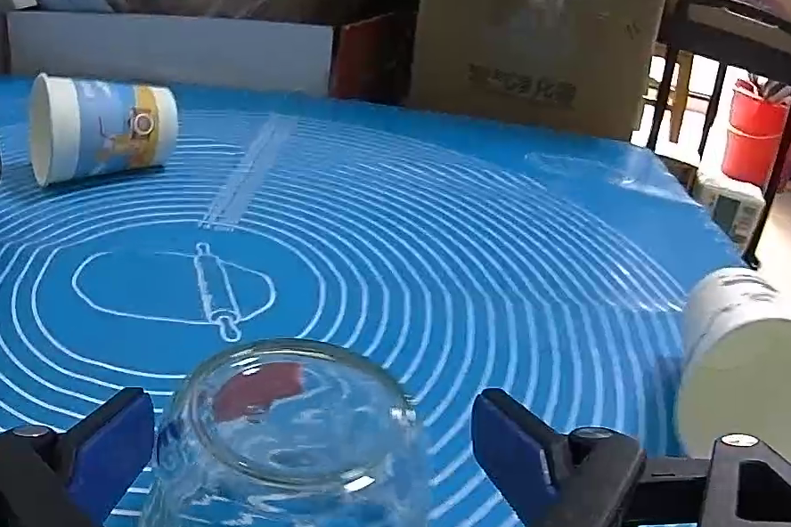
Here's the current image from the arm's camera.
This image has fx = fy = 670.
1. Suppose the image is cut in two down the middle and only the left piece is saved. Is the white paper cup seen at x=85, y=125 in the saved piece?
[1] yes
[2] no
1
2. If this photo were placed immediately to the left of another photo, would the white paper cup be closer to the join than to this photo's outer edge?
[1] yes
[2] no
2
